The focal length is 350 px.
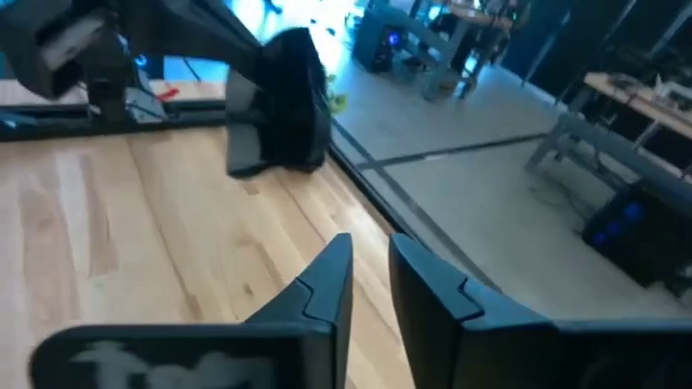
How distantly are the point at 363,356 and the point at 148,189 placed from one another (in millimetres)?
393

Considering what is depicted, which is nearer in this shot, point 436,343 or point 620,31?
point 436,343

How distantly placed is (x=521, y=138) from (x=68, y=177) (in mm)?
3729

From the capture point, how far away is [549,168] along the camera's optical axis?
3140mm

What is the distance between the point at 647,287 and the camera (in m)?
2.180

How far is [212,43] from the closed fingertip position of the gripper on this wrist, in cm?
19.2

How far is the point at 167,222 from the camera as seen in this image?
495 mm

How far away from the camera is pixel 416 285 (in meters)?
0.081

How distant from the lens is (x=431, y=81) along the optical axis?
3.509m

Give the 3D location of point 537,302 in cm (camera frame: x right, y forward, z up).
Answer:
(101.5, 183.5, -57.9)

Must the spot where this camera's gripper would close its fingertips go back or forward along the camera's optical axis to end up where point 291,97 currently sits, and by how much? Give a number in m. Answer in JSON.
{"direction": "forward", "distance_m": 0.130}

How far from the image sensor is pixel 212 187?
573mm

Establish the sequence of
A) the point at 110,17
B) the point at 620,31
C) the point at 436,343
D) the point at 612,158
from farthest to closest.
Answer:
the point at 620,31, the point at 612,158, the point at 110,17, the point at 436,343

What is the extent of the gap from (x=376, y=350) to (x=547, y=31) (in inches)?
200.36

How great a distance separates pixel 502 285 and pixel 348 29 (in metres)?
3.380

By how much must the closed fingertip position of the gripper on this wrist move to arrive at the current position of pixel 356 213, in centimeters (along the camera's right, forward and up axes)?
(1.0, 51.7, -2.0)

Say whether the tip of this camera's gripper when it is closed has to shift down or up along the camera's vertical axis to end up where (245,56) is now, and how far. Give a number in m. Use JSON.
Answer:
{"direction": "up", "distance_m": 0.110}

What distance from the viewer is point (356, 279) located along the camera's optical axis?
1.697 feet

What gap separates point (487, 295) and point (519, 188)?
2.952m

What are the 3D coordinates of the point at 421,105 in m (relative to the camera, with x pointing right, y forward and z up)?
(0.747, 3.439, 0.846)

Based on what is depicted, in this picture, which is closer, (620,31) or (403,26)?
(403,26)

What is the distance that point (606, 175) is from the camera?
2.698 metres

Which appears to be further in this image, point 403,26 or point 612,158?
point 403,26

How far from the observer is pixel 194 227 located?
503mm

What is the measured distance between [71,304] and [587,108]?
3.143 m

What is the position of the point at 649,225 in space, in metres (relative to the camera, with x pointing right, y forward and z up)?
(1.848, 2.111, -0.203)

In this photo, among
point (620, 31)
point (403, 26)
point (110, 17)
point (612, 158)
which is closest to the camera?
point (110, 17)
